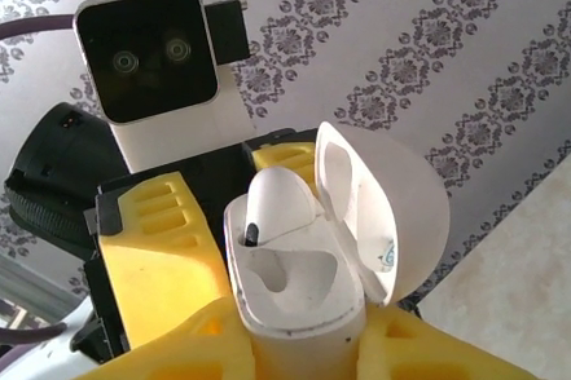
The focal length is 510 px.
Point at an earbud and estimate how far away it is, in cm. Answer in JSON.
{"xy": [281, 207], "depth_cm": 10.0}
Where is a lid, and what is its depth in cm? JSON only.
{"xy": [381, 191], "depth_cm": 8.5}
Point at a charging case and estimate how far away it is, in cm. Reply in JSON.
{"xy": [364, 243], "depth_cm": 9.4}
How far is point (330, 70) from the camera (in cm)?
62.3
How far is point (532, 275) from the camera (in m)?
0.538
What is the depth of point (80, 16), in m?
0.161
